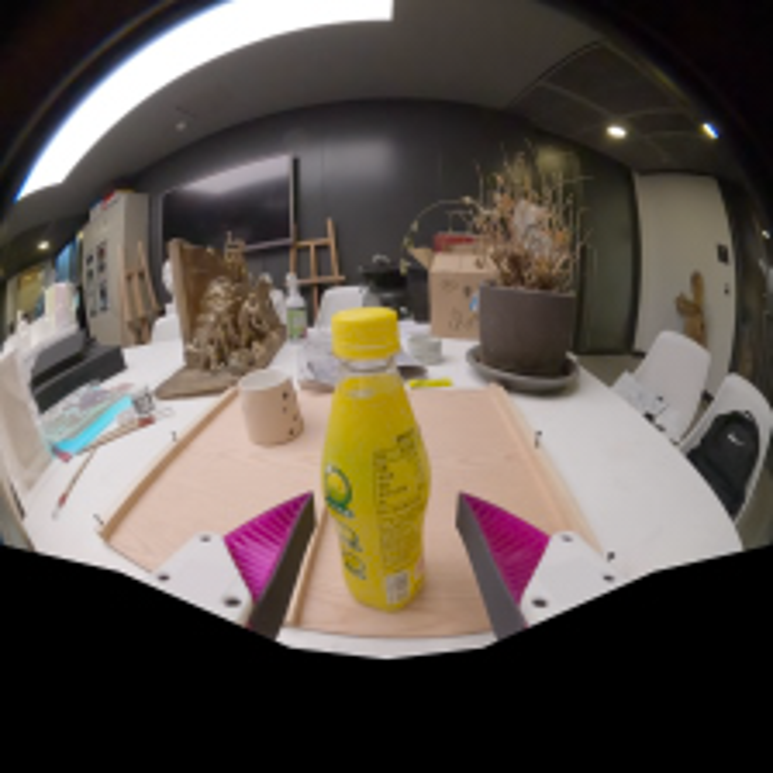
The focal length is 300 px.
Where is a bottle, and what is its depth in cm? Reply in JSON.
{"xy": [374, 457], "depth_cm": 14.1}
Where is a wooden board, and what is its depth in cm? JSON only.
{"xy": [477, 443], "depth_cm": 41.9}
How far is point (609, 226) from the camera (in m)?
2.442
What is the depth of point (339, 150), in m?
2.048
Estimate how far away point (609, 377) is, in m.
2.473
